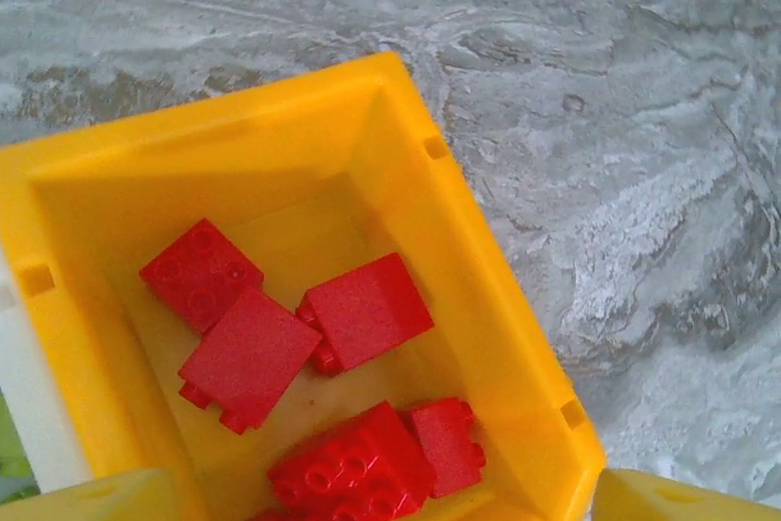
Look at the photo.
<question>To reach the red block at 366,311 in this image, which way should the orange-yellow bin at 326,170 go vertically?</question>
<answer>down</answer>
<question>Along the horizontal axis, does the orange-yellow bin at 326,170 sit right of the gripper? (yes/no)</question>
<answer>no</answer>
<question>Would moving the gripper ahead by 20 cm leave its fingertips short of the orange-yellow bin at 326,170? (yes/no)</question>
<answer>no</answer>
